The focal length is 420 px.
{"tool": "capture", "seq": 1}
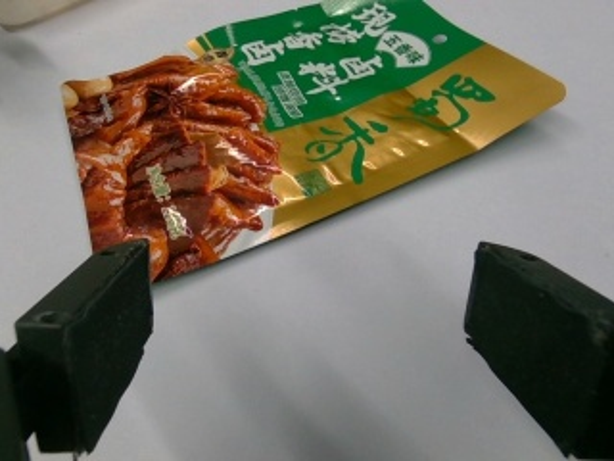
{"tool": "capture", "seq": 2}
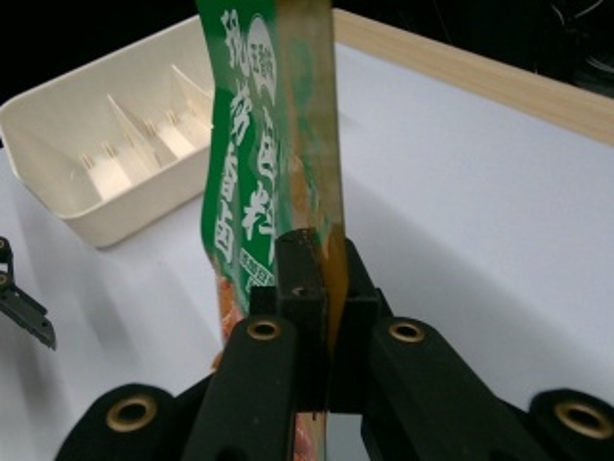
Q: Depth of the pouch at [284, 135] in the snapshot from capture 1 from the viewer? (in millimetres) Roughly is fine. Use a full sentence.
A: The distance from the camera to the pouch at [284, 135] in the snapshot from capture 1 is 207 millimetres.
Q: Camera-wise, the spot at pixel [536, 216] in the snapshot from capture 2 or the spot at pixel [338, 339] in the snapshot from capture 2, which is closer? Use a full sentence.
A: Of the spot at pixel [536, 216] in the snapshot from capture 2 and the spot at pixel [338, 339] in the snapshot from capture 2, the lower depth value goes to the spot at pixel [338, 339] in the snapshot from capture 2.
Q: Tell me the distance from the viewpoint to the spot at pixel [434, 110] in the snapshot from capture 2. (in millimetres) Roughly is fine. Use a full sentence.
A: The camera's distance to the spot at pixel [434, 110] in the snapshot from capture 2 comes out to 404 millimetres.
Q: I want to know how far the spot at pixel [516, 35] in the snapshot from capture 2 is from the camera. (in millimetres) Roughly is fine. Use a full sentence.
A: The depth of the spot at pixel [516, 35] in the snapshot from capture 2 is 1298 millimetres.
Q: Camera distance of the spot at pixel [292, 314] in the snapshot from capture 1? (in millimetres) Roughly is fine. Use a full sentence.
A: From where the picture was taken, the spot at pixel [292, 314] in the snapshot from capture 1 is about 159 millimetres away.
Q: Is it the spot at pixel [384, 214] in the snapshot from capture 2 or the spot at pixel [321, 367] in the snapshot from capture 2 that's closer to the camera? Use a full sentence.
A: In the depth comparison of the spot at pixel [384, 214] in the snapshot from capture 2 and the spot at pixel [321, 367] in the snapshot from capture 2, the closer one is the spot at pixel [321, 367] in the snapshot from capture 2.
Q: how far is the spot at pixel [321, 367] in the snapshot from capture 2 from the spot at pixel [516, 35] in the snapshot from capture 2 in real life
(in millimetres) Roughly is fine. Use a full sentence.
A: The real-world distance between the spot at pixel [516, 35] in the snapshot from capture 2 and the spot at pixel [321, 367] in the snapshot from capture 2 is approximately 1493 millimetres.
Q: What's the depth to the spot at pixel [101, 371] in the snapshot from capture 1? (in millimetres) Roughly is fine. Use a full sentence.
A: The spot at pixel [101, 371] in the snapshot from capture 1 lies at roughly 70 millimetres from the camera.
